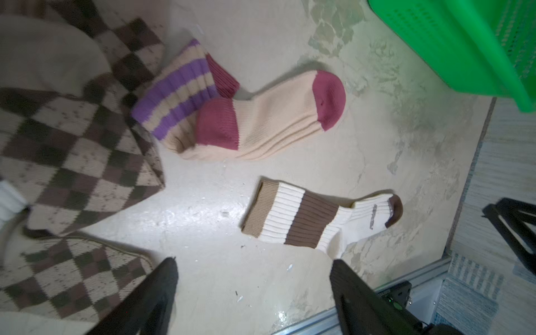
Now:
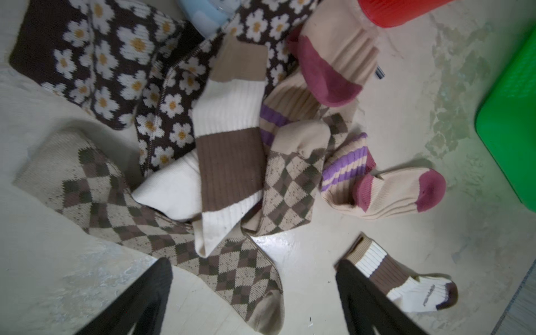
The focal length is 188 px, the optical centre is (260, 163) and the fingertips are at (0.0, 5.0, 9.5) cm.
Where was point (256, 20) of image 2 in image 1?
out of view
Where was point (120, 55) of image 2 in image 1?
out of view
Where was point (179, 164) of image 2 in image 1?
out of view
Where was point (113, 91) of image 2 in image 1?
out of view
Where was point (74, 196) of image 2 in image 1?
out of view
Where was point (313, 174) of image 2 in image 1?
[105, 118]
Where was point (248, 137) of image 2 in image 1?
out of view
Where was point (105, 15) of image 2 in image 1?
out of view
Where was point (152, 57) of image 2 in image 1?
out of view
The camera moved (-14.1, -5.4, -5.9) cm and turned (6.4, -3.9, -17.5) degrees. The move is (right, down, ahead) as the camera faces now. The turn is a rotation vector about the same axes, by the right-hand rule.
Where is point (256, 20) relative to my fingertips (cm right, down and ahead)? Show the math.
Match in image 1: out of view, so can't triangulate
Depth by eye ~ 14.1 cm
Right of the camera ~ -0.3 cm
Down from the camera ~ -10.1 cm
From the fingertips = (right, down, depth) - fingertips = (-0.3, -10.1, 14.1) - (0.0, 5.0, 9.5) = (-0.3, -15.1, 4.6) cm
Is that point where the fingertips would close? no
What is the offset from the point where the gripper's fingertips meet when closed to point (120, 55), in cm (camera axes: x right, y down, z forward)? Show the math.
Match in image 1: out of view, so can't triangulate
Depth by eye ~ 11.1 cm
Right of the camera ~ -8.3 cm
Down from the camera ~ -6.0 cm
From the fingertips = (right, down, depth) - fingertips = (-8.3, -6.0, 11.1) - (0.0, 5.0, 9.5) = (-8.3, -11.0, 1.6) cm
Is that point where the fingertips would close? no
